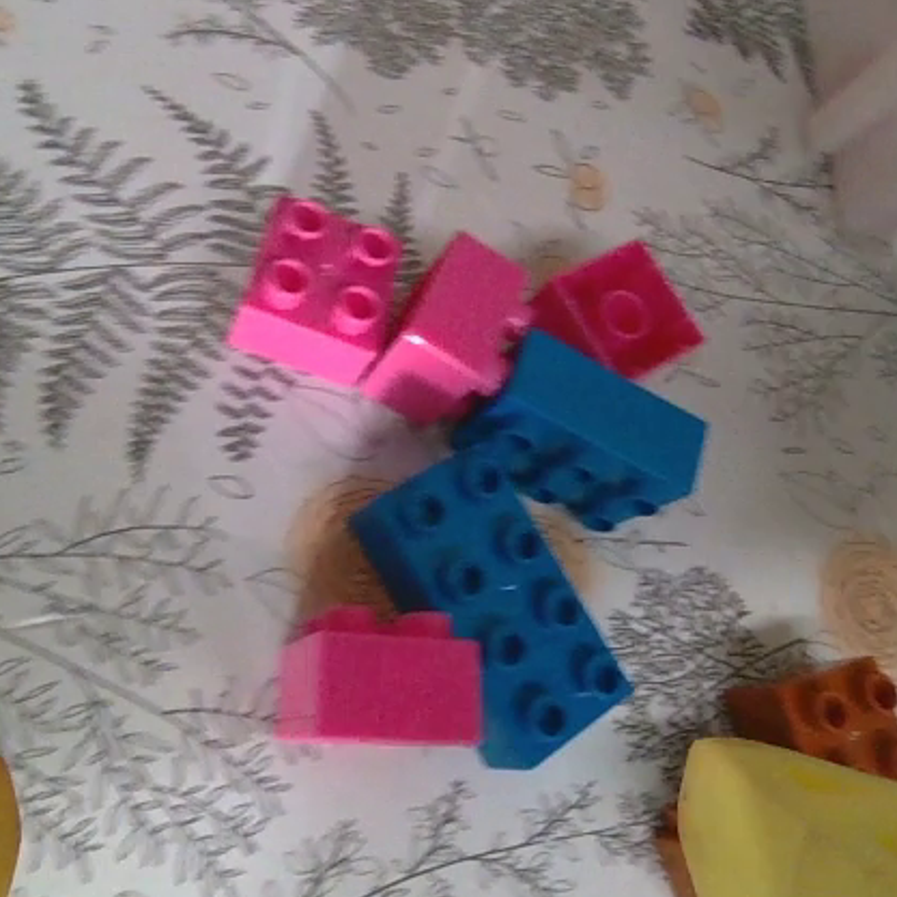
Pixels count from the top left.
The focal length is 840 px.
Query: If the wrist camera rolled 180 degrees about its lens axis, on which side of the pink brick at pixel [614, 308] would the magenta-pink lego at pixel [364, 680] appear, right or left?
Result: Right
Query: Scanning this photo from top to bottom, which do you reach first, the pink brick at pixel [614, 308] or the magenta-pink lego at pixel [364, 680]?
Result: The pink brick
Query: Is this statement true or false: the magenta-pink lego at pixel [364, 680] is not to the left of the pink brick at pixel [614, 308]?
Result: False
